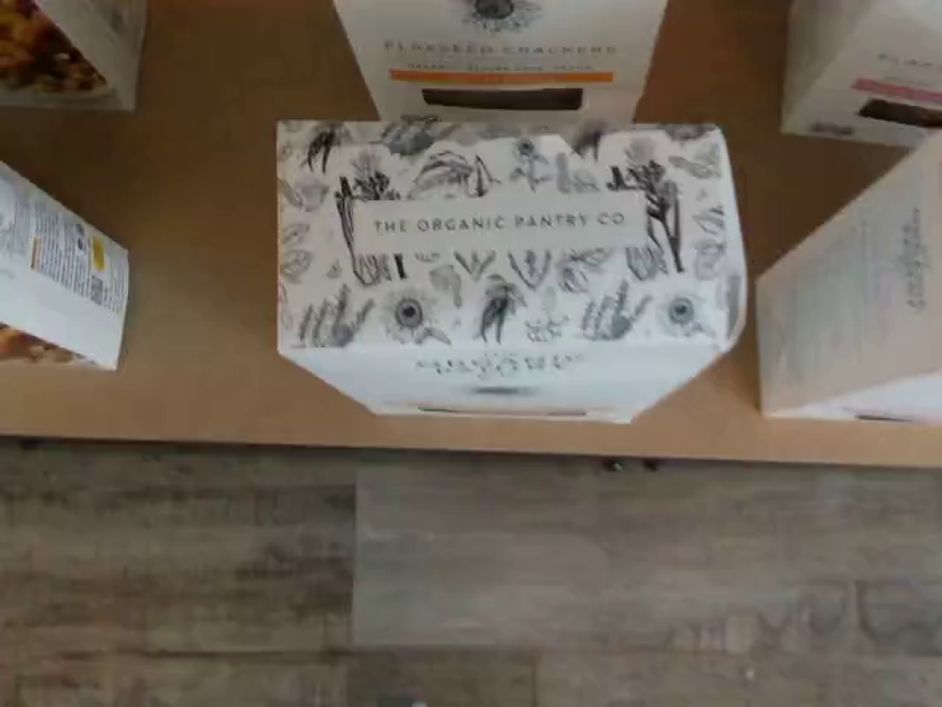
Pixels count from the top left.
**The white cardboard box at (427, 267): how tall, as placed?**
19.3 cm.

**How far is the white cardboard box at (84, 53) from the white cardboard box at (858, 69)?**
32.5 cm.

